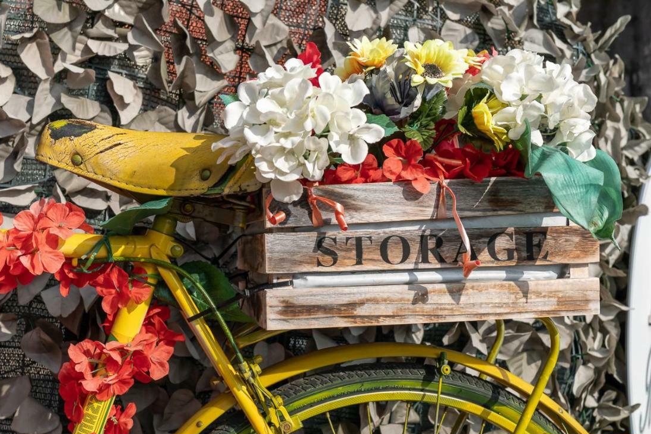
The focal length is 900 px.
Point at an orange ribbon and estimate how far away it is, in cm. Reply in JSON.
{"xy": [460, 226], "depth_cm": 104.6}
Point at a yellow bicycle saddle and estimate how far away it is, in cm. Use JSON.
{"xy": [143, 160], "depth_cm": 111.2}
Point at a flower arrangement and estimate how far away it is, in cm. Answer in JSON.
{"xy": [422, 125], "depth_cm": 108.6}
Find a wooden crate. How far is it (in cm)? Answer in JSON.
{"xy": [422, 257], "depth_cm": 107.7}
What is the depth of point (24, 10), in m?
1.353
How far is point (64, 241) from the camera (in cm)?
110.2
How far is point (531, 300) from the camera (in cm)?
110.2
